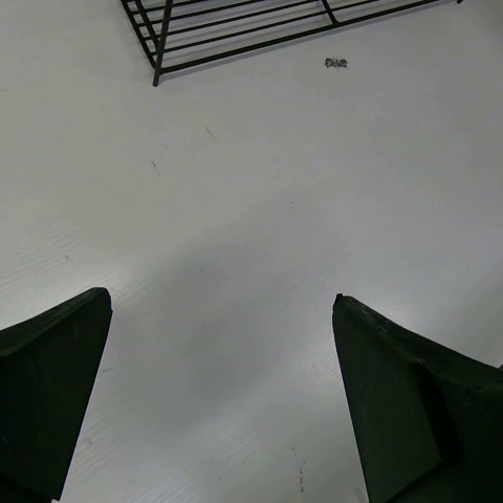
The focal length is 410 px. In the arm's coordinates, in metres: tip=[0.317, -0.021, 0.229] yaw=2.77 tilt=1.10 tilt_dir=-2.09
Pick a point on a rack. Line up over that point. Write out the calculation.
Rack: at (186, 34)
Spot straight below the gripper: (159, 321)
Gap right in the image ≈ 0.012 m
Gap up in the image ≈ 0.278 m
Image right, in the arm's axes = (cos(yaw), sin(yaw)) = (cos(2.77), sin(2.77)) = (-0.932, 0.363)
Image up, in the arm's axes = (-sin(yaw), cos(yaw)) = (-0.363, -0.932)
Move = gap right · image right + gap up · image up = 0.012 · (-0.932, 0.363) + 0.278 · (-0.363, -0.932) = (-0.112, -0.255) m
New position = tip + move = (0.317, -0.021) + (-0.112, -0.255) = (0.205, -0.276) m
Distance to move = √((-0.112)² + (-0.255)²) = 0.279 m
Lined up before moving (within 0.02 m)? 0.279 ≥ 0.02, so no
